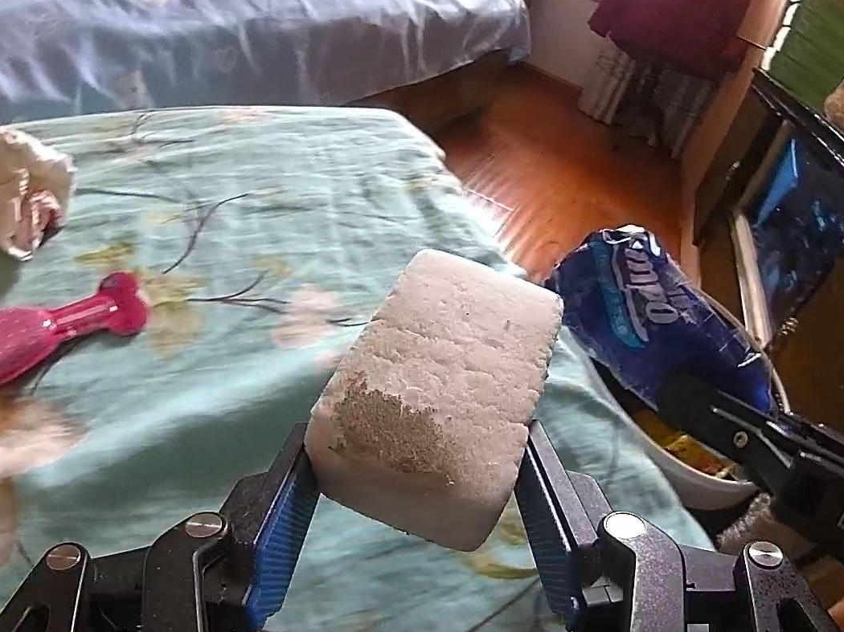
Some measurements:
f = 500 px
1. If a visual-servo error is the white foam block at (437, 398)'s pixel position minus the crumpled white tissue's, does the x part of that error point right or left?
Right.
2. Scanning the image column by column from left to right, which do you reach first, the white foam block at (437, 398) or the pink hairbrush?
The pink hairbrush.
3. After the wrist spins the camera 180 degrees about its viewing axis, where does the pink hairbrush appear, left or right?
Right.
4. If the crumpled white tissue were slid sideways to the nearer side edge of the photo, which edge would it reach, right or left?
Left.
